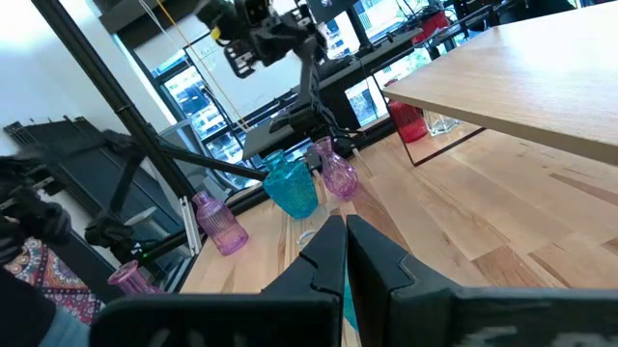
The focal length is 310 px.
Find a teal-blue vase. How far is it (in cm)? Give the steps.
Position in the image: (288, 182)
Endpoints: (266, 156), (313, 209)
Size in the image = √((313 − 266)² + (209 − 156)²) = 71 px
Physical size ≈ 13.1 cm
Distance = focal length × physical size / size in the image = 310 × 13.1 / 71 = 57.2 cm
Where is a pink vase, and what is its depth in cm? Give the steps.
Position in the image: (340, 176)
Endpoints: (322, 177), (344, 160)
Size in the image = √((344 − 322)² + (177 − 160)²) = 28 px
Physical size ≈ 5.2 cm
Distance = focal length × physical size / size in the image = 310 × 5.2 / 28 = 57.6 cm
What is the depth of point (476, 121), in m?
0.243
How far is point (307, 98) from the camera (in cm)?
69.3
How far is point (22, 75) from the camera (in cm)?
257.3
